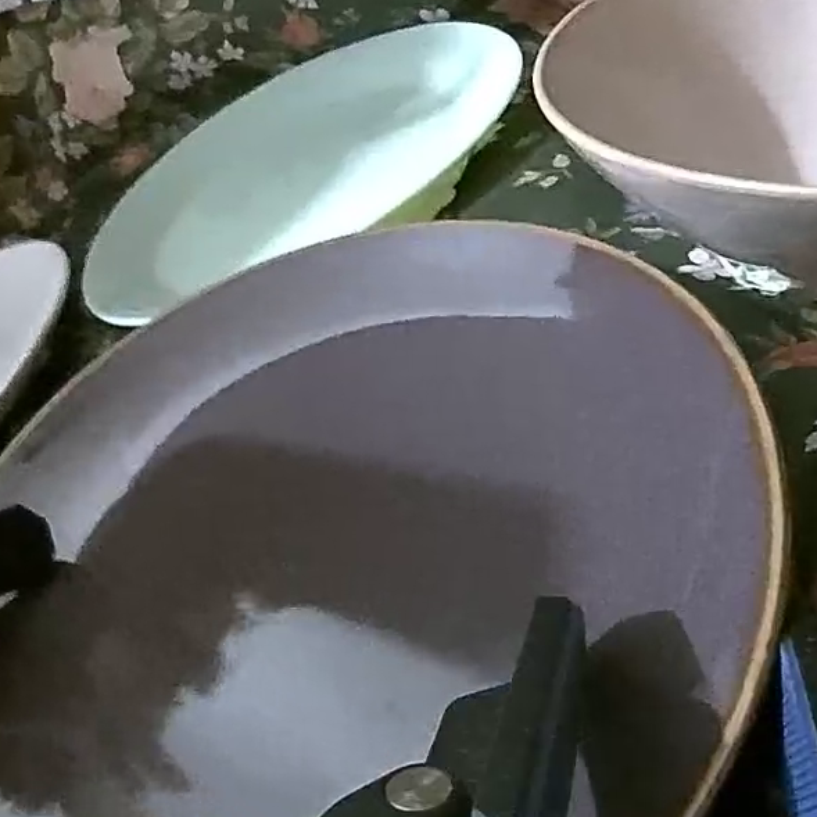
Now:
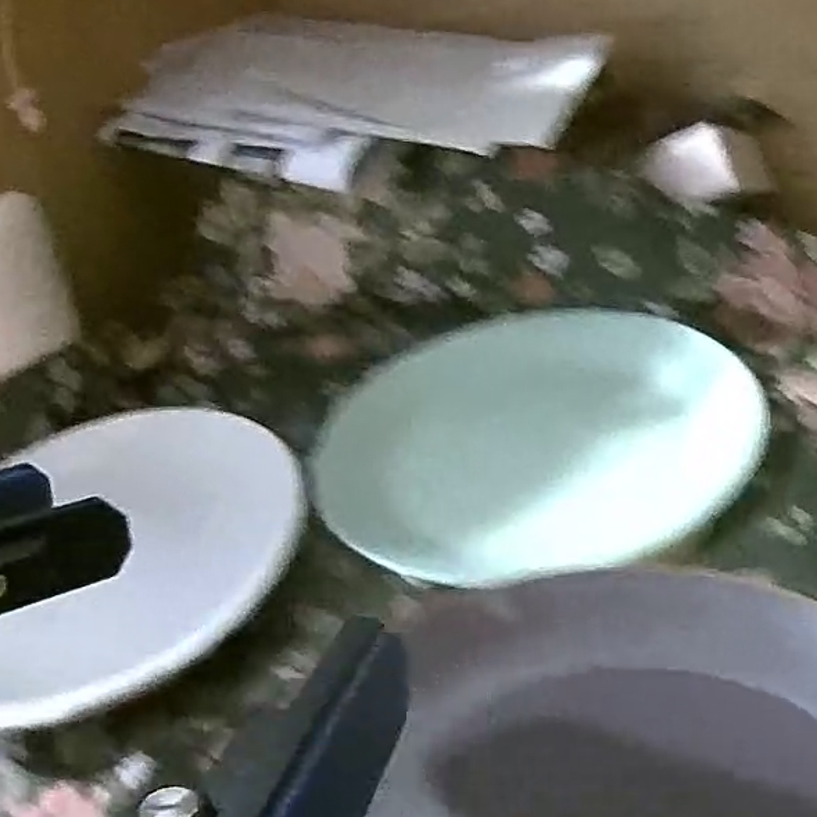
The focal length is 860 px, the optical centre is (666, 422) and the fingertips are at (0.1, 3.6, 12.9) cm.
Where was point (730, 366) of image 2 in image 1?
[499, 45]
